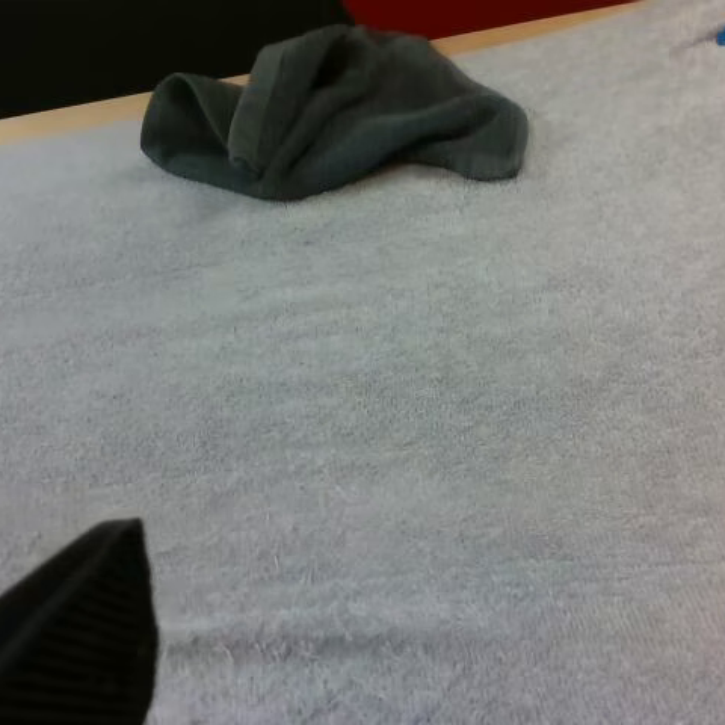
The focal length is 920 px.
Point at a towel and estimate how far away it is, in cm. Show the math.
Location: (340, 101)
Endpoints: (142, 129), (498, 94)
Apparent size = sqrt((498 - 142)^2 + (129 - 94)^2) = 358 px
Actual size ≈ 23.6 cm
Distance from the camera = focal length * actual size / apparent size = 920 * 23.6 / 358 = 60.6 cm
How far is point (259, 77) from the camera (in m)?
0.56
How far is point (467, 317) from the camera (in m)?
0.47
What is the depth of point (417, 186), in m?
0.56
